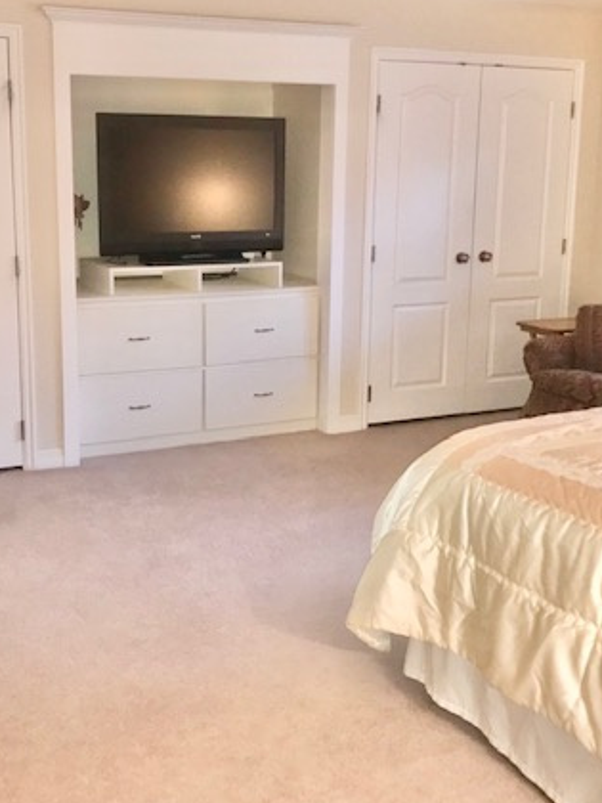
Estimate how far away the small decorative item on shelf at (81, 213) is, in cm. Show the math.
Endpoints: (79, 193), (79, 229)
True size ≈ 18.6 cm
Size in the image = 229 - 193 = 36 px
Focal length ≈ 990 px
Distance from the camera = focal length · true size / size in the image = 990 · 18.6 / 36 = 511.5 cm
